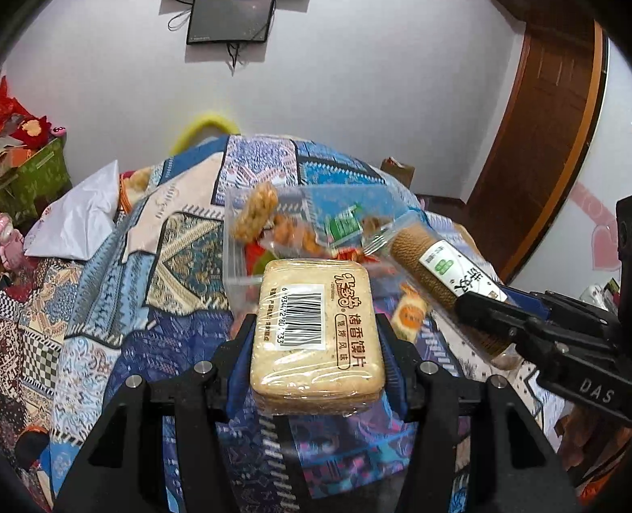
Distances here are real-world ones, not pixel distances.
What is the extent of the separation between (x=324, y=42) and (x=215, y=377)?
144.9 cm

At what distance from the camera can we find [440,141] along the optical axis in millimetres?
1549

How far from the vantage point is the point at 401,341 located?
0.093 meters

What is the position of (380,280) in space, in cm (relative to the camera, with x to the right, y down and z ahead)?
(7.6, 2.9, 28.6)

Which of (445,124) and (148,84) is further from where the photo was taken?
(445,124)

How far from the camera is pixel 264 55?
92.4 cm

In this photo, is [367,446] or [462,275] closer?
[462,275]

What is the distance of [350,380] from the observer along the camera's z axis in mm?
84

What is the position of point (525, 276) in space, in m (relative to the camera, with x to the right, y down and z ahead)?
(1.102, 0.106, 0.959)

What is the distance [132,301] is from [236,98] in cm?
119.9

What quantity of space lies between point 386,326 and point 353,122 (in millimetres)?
1491

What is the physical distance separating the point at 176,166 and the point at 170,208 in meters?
0.268

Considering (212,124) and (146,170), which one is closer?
(146,170)

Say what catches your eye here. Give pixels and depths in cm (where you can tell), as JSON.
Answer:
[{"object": "biscuit sleeve", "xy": [442, 274], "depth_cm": 13.5}, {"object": "patterned quilt", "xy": [115, 278], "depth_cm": 28.7}, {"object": "wooden door", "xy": [539, 116]}, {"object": "white bag", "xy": [79, 213]}]

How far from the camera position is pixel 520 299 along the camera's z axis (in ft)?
0.389

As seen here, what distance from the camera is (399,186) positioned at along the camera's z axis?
617 millimetres

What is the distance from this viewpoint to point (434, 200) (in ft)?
6.464

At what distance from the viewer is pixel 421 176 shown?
5.727 feet
